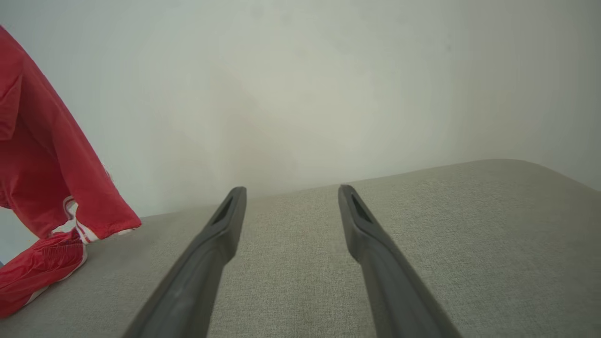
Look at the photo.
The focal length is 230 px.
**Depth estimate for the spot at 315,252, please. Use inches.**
10.5 in

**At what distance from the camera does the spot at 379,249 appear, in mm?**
75 mm

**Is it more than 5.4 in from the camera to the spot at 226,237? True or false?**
false

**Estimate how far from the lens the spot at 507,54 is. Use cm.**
44.0 cm

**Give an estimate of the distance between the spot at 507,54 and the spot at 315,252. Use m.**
0.546 m

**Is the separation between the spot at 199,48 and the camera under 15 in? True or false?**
false

